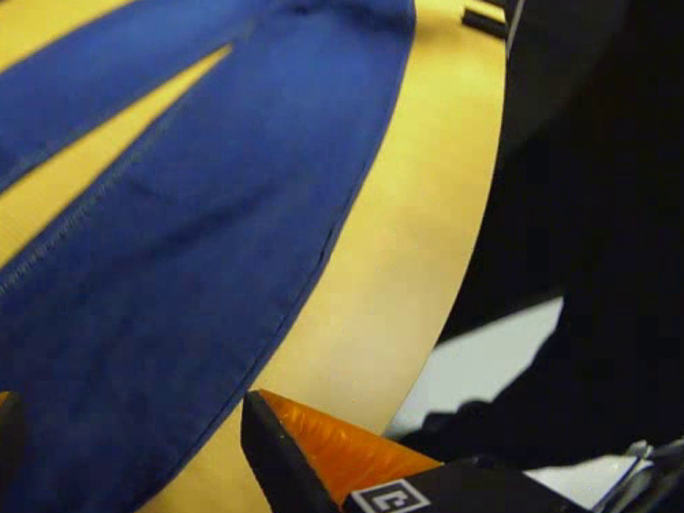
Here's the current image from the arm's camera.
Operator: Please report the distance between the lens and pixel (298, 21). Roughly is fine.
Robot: 0.50 metres
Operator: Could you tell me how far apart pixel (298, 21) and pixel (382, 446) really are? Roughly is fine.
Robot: 0.55 metres
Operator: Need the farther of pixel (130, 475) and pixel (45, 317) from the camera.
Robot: Pixel (45, 317)
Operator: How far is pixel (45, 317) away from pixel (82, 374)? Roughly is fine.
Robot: 0.05 metres
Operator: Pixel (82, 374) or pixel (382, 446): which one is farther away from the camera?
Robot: Pixel (82, 374)
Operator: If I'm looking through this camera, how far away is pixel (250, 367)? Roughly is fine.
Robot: 0.25 metres
